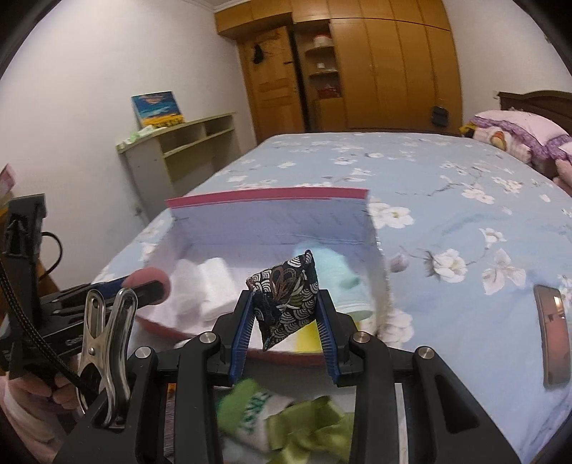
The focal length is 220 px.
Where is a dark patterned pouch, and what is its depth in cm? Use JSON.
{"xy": [286, 297], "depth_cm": 11.0}
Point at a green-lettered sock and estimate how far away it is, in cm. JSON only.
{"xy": [250, 418], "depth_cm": 11.9}
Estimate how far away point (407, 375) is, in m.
0.060
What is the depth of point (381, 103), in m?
2.117
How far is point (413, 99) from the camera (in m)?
1.950
